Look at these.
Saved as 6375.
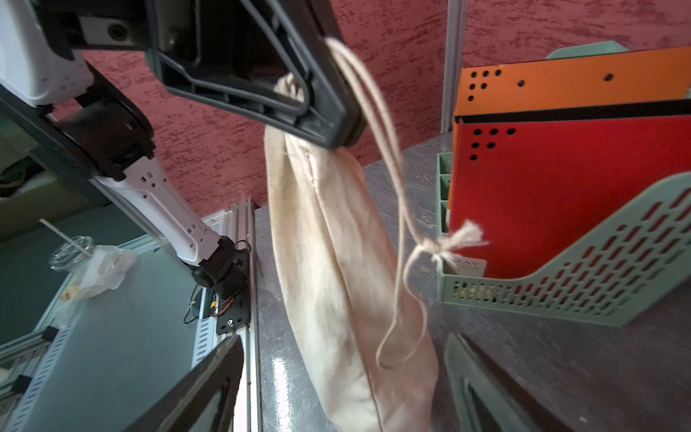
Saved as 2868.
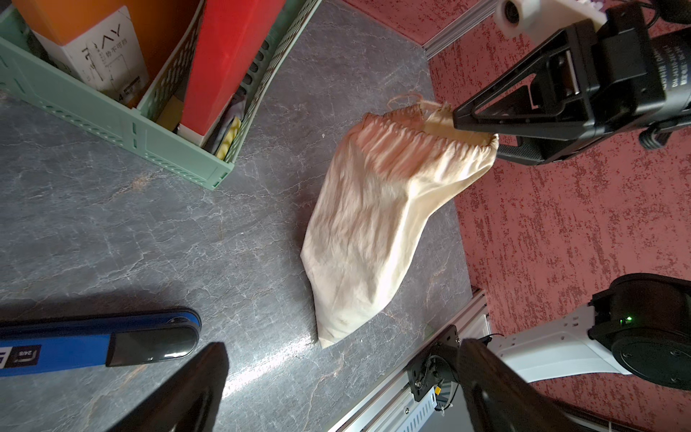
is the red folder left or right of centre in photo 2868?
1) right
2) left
2) left
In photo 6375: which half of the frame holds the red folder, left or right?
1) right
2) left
1) right
